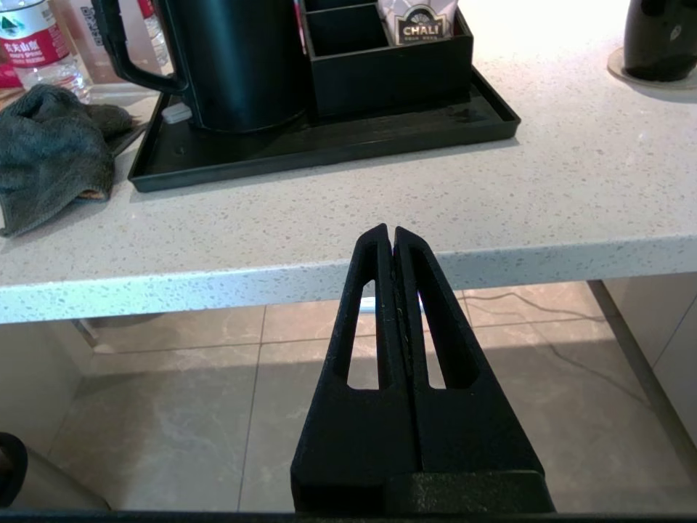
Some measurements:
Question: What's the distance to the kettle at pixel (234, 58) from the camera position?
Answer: The kettle at pixel (234, 58) sits about 0.435 m away.

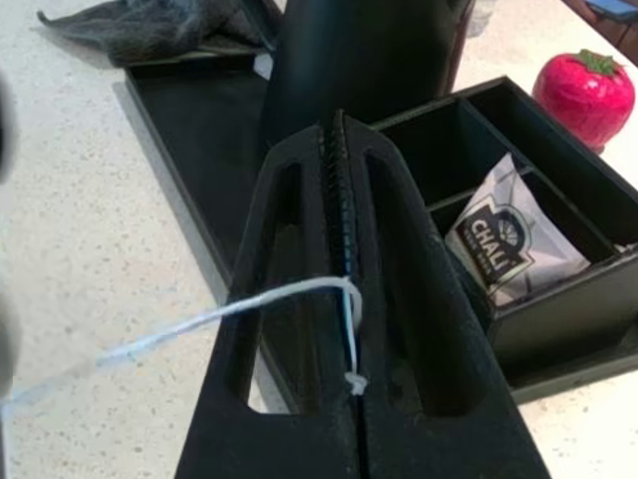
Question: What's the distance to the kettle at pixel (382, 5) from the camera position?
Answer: The kettle at pixel (382, 5) sits about 0.501 m away.

